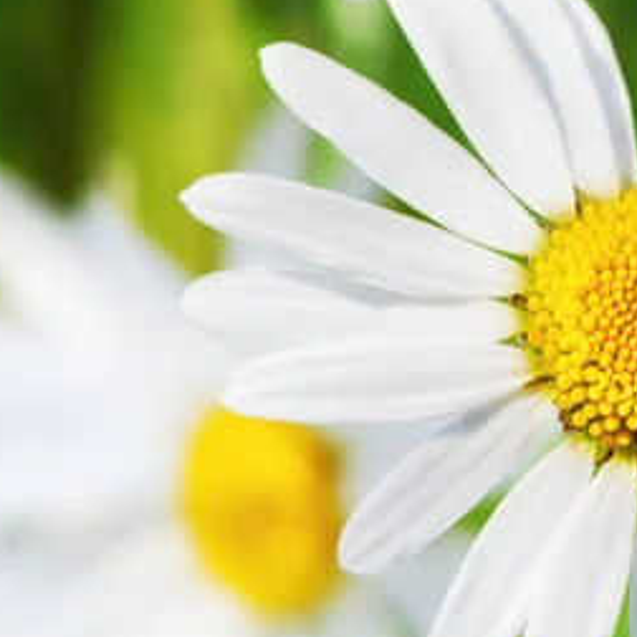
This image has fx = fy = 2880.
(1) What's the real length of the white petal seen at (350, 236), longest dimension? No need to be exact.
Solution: 0.02 m
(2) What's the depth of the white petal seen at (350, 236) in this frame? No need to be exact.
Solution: 0.15 m
